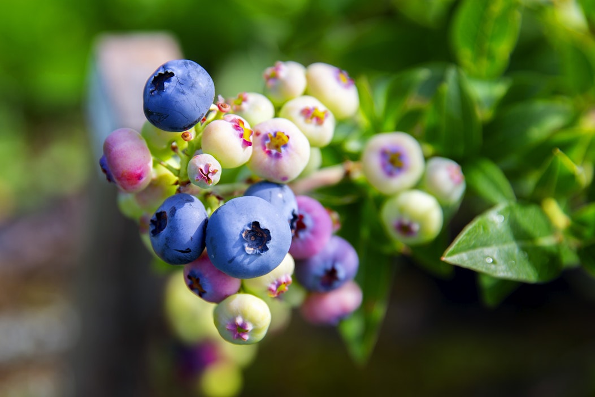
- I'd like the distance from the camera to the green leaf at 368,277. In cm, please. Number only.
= 20
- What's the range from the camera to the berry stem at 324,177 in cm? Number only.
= 19
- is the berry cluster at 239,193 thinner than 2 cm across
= No.
